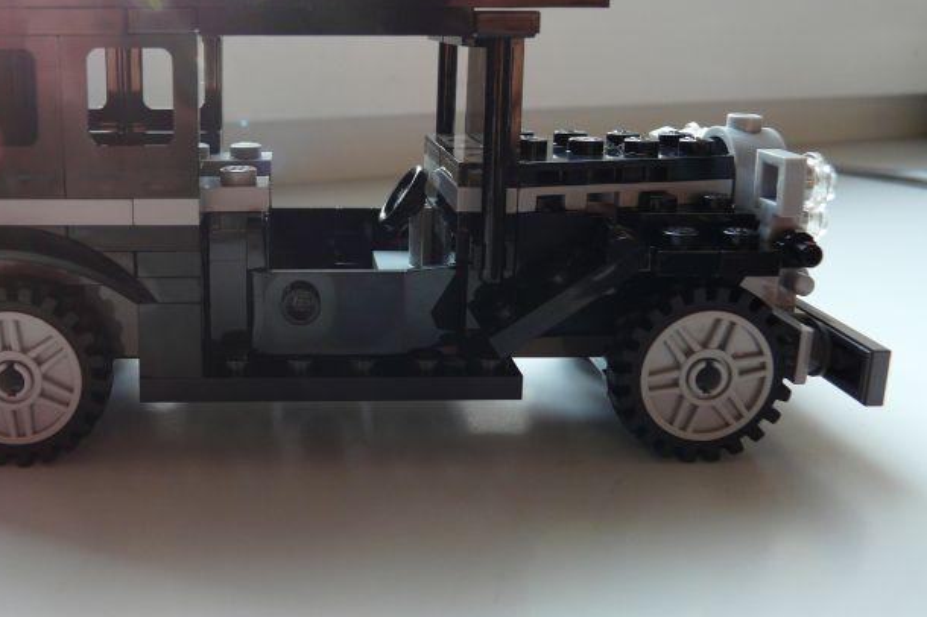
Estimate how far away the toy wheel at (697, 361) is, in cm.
13.7
